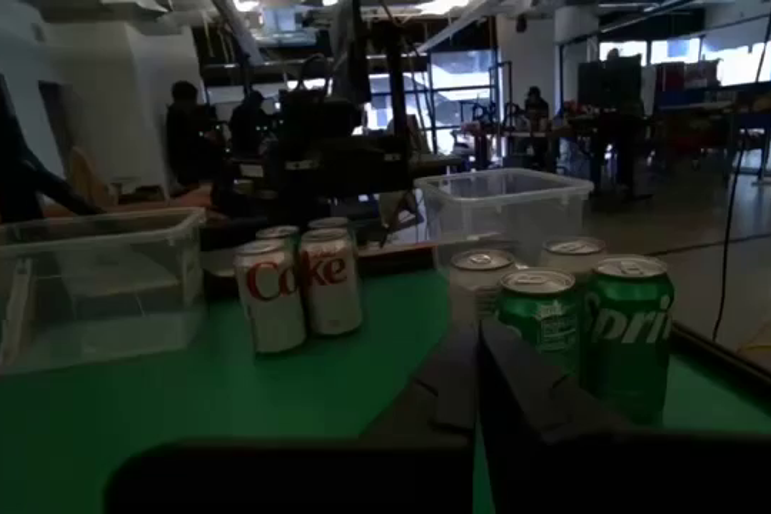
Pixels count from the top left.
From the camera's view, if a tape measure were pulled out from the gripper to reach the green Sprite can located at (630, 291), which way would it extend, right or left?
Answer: right
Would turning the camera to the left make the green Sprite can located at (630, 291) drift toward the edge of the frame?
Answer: yes
